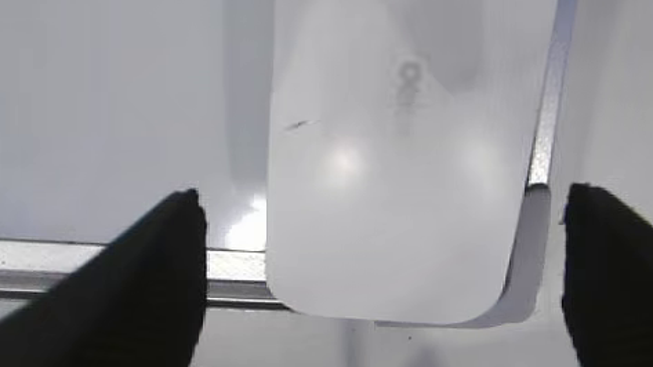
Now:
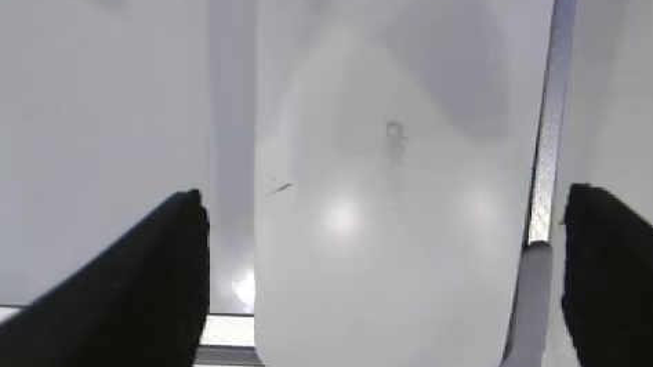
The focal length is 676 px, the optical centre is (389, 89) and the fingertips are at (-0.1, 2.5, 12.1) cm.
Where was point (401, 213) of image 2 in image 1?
[408, 155]
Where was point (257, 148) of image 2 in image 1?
[273, 84]
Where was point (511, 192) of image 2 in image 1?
[515, 138]
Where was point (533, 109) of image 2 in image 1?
[540, 58]
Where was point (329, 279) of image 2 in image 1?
[338, 216]
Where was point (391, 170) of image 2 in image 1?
[399, 114]
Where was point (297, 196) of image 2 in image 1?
[309, 136]
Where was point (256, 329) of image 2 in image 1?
[267, 264]
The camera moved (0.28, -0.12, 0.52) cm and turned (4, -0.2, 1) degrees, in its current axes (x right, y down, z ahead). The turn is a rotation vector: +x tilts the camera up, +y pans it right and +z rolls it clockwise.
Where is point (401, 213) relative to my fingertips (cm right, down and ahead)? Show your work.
Match in image 1: (408, 155)
Lens distortion: small, but the parallax is too slight for a reliable depth
Depth ~ 14.8 cm
Right of the camera = (x - centre x) * depth / focal length = (401 - 389) * 14.8 / 676 = 0.3 cm
Down from the camera = (y - centre y) * depth / focal length = (213 - 89) * 14.8 / 676 = 2.7 cm
From the fingertips = (right, down, depth) - fingertips = (0.3, 2.7, 14.8) - (-0.1, 2.5, 12.1) = (0.4, 0.2, 2.7) cm
Between the fingers? no
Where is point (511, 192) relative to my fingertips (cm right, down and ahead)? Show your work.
Match in image 1: (515, 138)
Lens distortion: small
Without the rotation = (515, 138) rotated by (-4, 0.2, -1) degrees = (520, 184)
Shift in x = 520 - 511 = 9 px, too small to triangulate
Depth ~ 14.7 cm
Right of the camera = (x - centre x) * depth / focal length = (511 - 389) * 14.7 / 676 = 2.7 cm
Down from the camera = (y - centre y) * depth / focal length = (192 - 89) * 14.7 / 676 = 2.2 cm
From the fingertips = (right, down, depth) - fingertips = (2.7, 2.2, 14.7) - (-0.1, 2.5, 12.1) = (2.8, -0.3, 2.6) cm
Between the fingers? no
